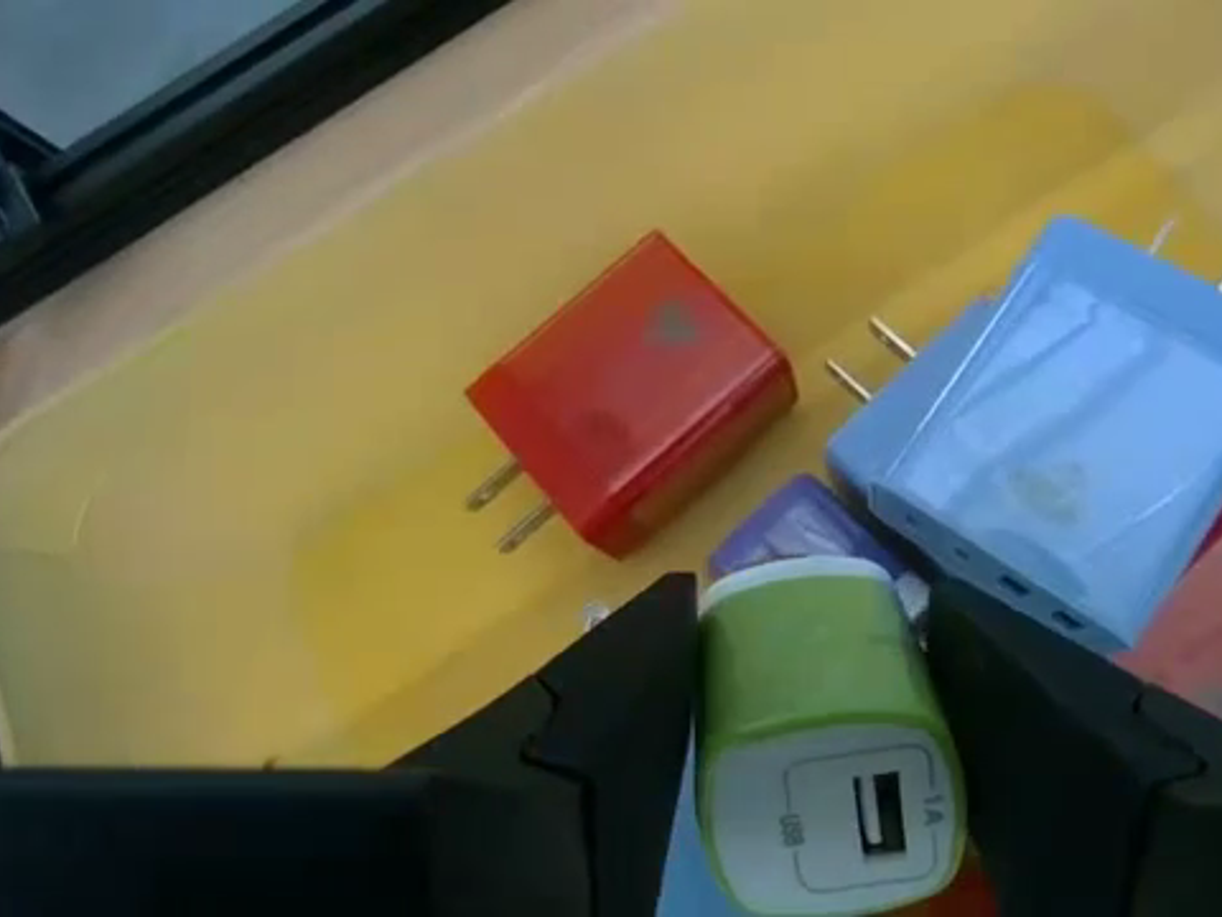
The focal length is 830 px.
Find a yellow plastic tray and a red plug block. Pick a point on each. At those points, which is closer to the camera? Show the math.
Yellow plastic tray: pixel (248, 602), depth ~ 19.4 cm
Red plug block: pixel (642, 383), depth ~ 16.7 cm
Compare the depths: 16.7 < 19.4
Answer: red plug block
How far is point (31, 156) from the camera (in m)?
0.24
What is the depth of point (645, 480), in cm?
16.2
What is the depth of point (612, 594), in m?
0.19
